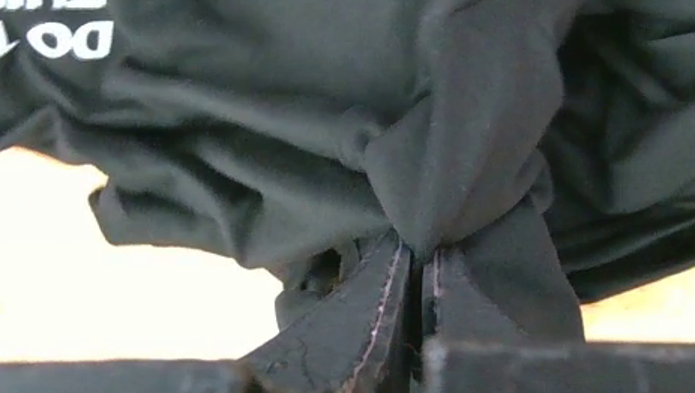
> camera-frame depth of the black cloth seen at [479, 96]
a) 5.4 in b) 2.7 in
a) 5.4 in
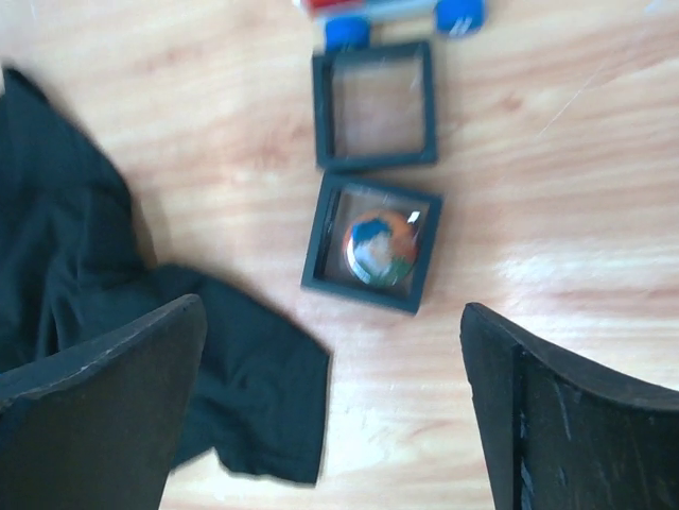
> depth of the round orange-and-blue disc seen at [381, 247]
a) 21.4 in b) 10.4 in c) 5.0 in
b) 10.4 in
